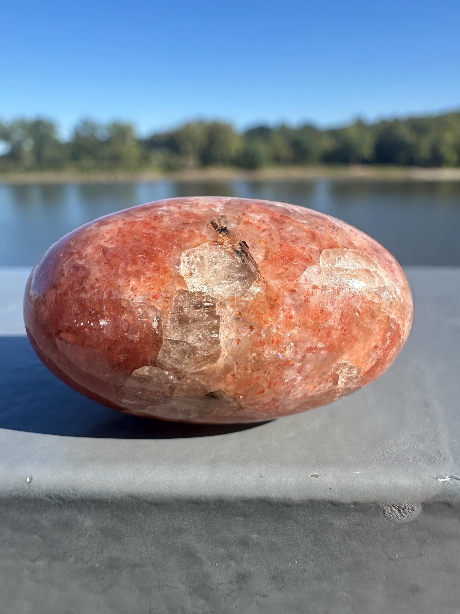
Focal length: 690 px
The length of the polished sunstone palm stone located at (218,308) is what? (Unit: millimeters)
62 mm

